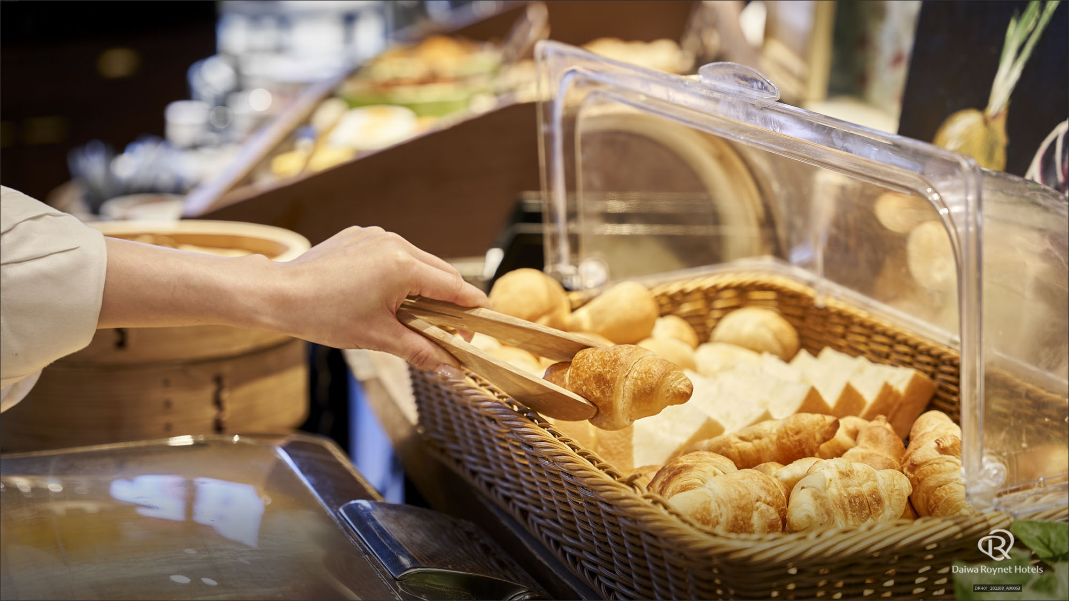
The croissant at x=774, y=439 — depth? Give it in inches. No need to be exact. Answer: 29 in
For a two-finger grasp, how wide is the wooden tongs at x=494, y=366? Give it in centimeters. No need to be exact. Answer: 4 cm
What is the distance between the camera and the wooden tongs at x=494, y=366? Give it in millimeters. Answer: 725 mm
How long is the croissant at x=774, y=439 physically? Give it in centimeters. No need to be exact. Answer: 9 cm
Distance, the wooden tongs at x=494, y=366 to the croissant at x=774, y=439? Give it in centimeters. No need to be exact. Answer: 18 cm
